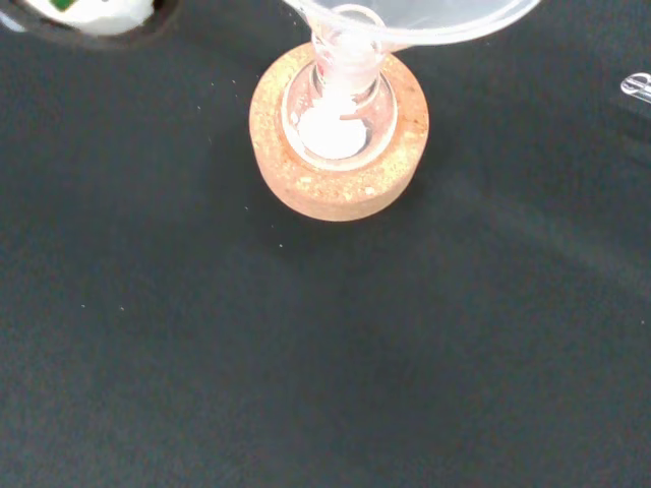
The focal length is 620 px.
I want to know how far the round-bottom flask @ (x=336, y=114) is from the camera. ~251 millimetres
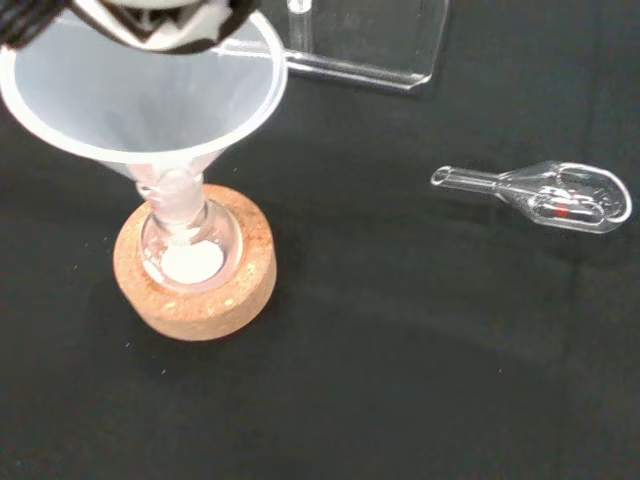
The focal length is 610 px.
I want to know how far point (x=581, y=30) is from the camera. ~427 millimetres
